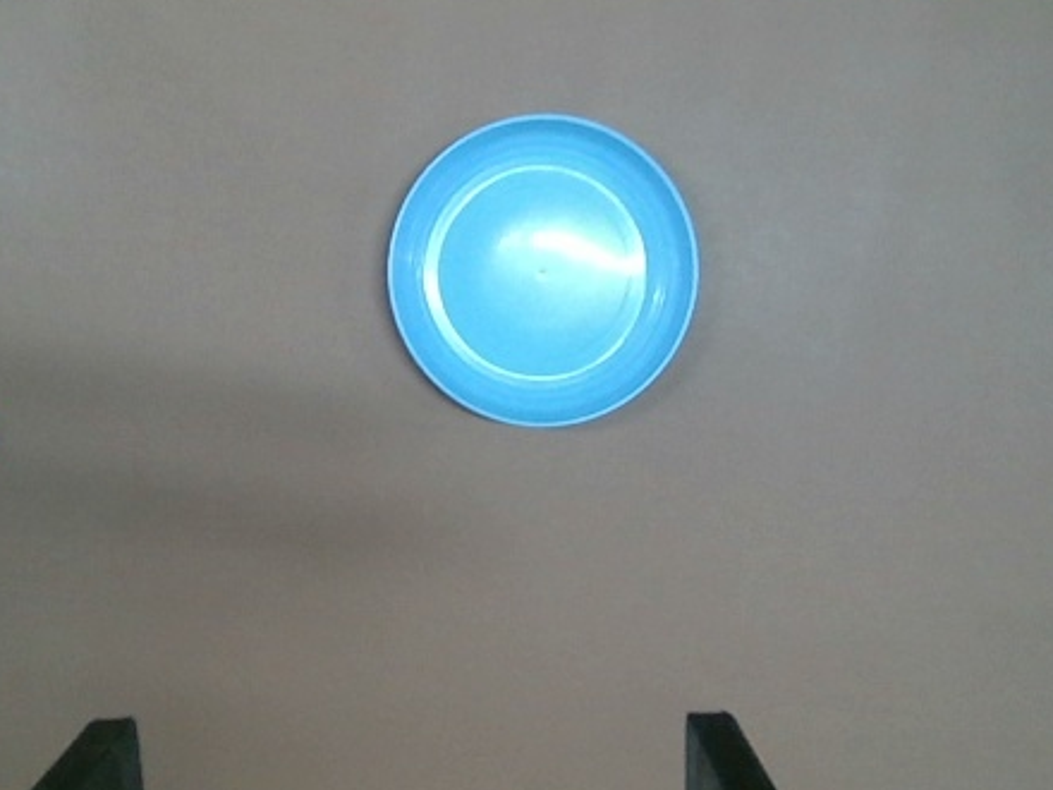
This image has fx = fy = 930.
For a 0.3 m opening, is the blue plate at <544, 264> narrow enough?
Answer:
Yep
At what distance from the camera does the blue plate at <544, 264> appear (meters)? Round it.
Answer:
0.61 m
